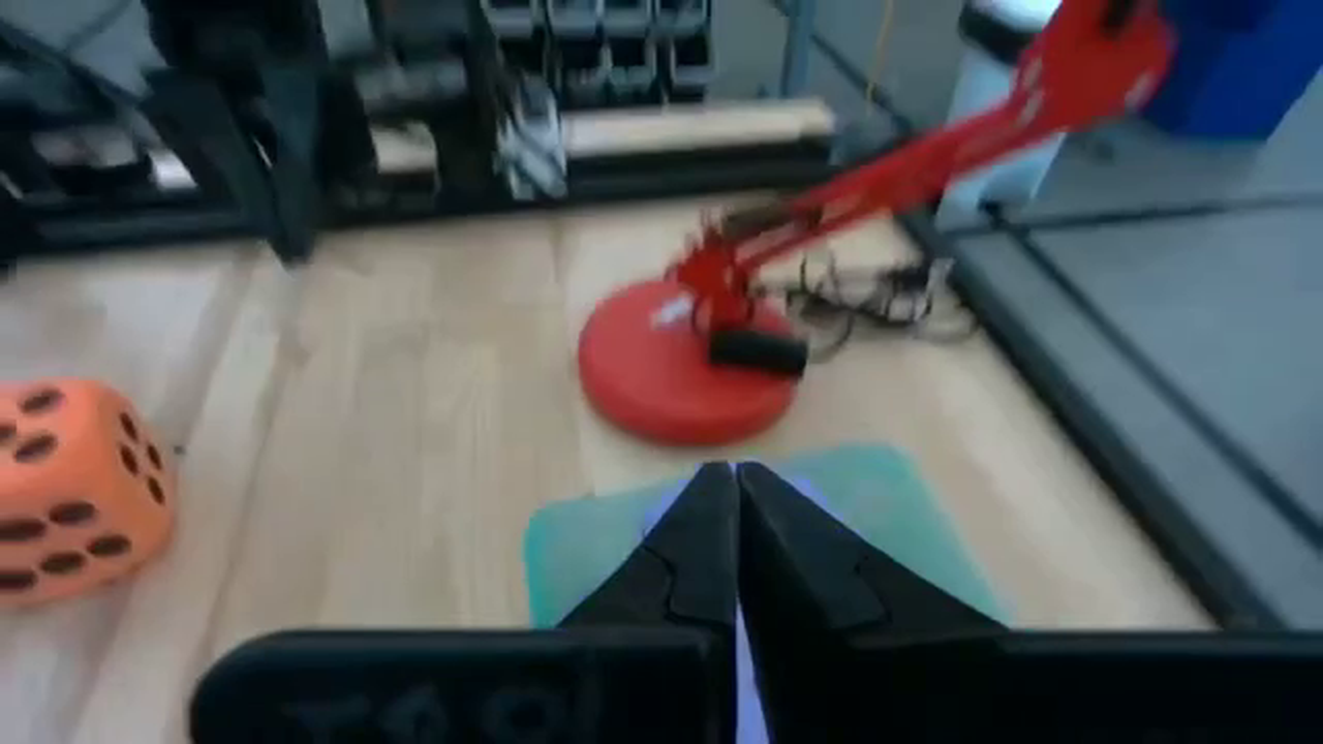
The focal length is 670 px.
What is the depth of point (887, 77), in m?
2.72
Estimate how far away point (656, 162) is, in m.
0.63
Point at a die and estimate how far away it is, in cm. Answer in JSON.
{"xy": [89, 476], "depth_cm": 30.1}
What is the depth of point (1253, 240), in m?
2.12
